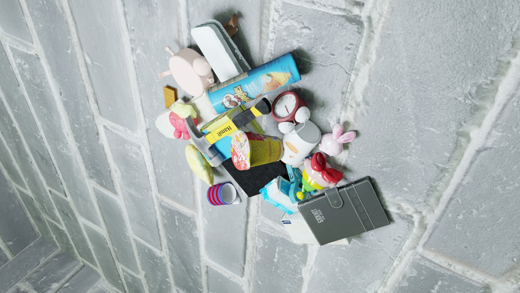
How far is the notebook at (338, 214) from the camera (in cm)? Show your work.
Edge pixels: (307, 224), (379, 199)
True span ≈ 20.9 cm
Span in the image = √((379 - 307)² + (224 - 199)²) = 76 px
Focal length ≈ 370 px
Depth = focal length · true span / span in the image = 370 · 20.9 / 76 = 101.7 cm
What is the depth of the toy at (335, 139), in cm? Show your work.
Edge pixels: (353, 130), (329, 155)
True span ≈ 8.7 cm
Span in the image = √((353 - 329)² + (155 - 130)²) = 35 px
Depth = focal length · true span / span in the image = 370 · 8.7 / 35 = 92.0 cm
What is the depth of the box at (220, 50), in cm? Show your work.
Edge pixels: (203, 23), (236, 76)
True span ≈ 15.7 cm
Span in the image = √((236 - 203)² + (76 - 23)²) = 62 px
Depth = focal length · true span / span in the image = 370 · 15.7 / 62 = 93.7 cm
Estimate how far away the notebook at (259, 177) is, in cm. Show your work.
Edge pixels: (221, 164), (286, 168)
True span ≈ 20.4 cm
Span in the image = √((286 - 221)² + (168 - 164)²) = 65 px
Depth = focal length · true span / span in the image = 370 · 20.4 / 65 = 116.1 cm
